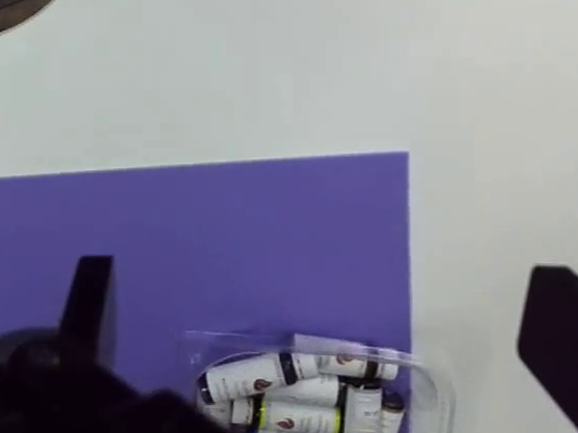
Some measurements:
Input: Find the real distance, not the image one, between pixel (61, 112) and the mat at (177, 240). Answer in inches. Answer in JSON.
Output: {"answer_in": 4.6}
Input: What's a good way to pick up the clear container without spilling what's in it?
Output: Hold it by its sides and keep it level as you lift it.
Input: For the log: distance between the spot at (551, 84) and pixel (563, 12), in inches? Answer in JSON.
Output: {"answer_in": 1.7}
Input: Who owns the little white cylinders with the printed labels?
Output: The photo can't tell me who owns them.
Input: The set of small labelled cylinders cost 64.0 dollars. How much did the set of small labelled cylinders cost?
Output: 64.0 dollars
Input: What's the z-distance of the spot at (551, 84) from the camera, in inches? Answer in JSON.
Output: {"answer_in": 20.0}
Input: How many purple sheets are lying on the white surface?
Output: There is one purple sheet.
